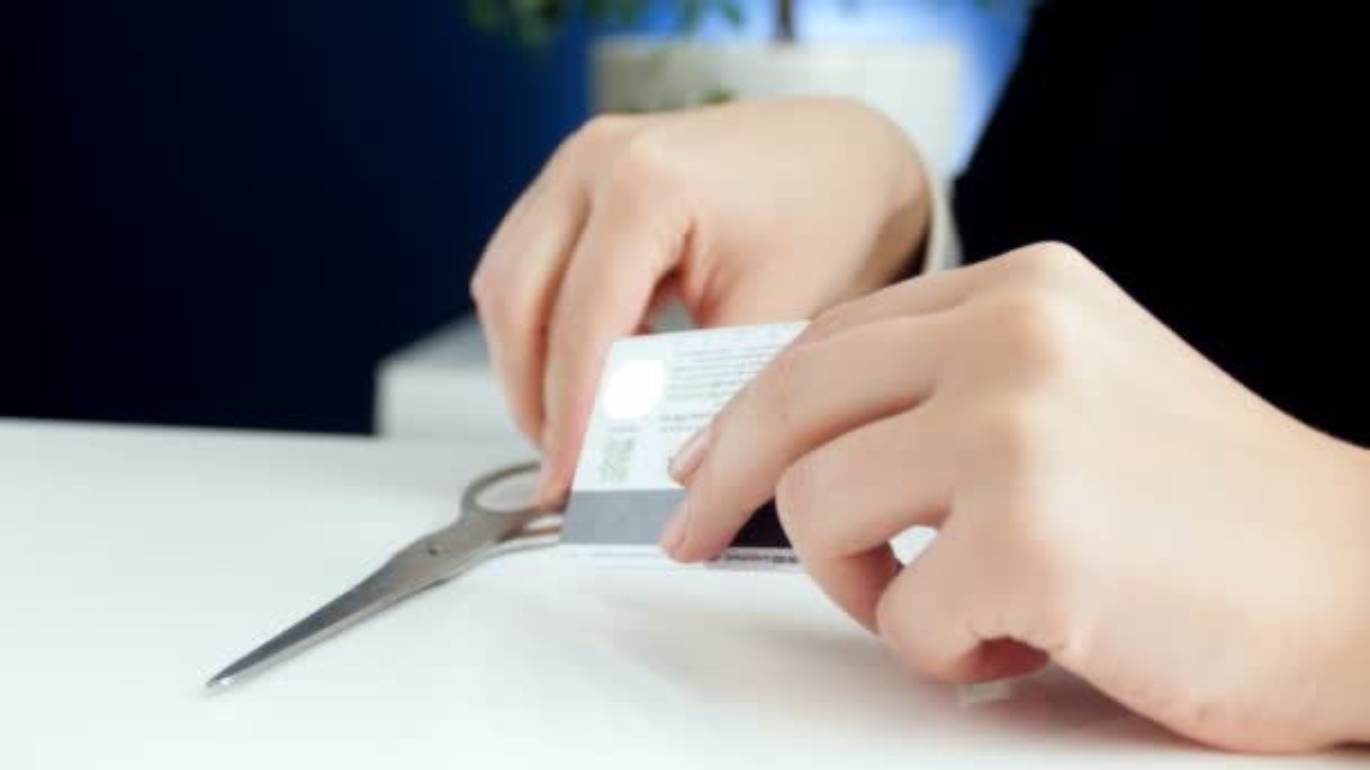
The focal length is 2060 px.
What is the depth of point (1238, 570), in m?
0.38
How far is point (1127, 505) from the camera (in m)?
0.38
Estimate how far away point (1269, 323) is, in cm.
64.1
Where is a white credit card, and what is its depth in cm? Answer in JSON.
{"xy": [654, 435], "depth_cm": 45.4}
